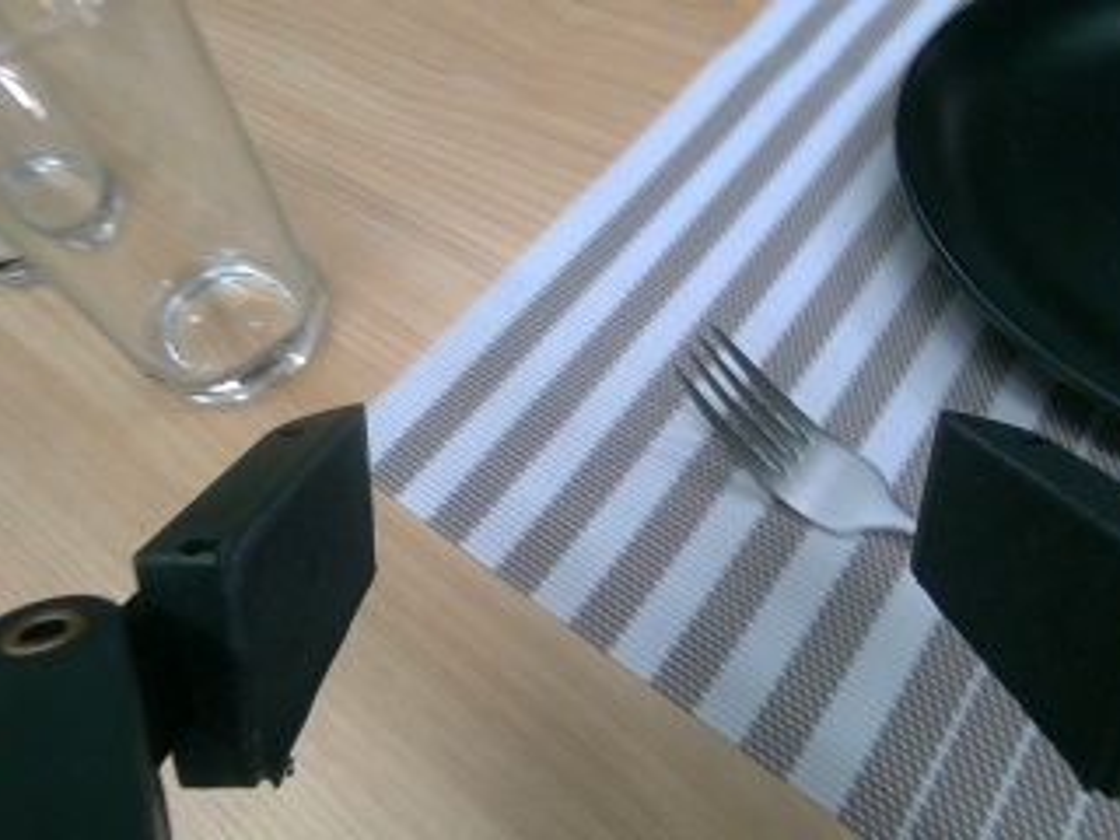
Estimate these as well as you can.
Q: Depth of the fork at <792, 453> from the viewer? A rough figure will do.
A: 19 cm.
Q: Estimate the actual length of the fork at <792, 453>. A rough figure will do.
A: Around 7 cm, longest side.
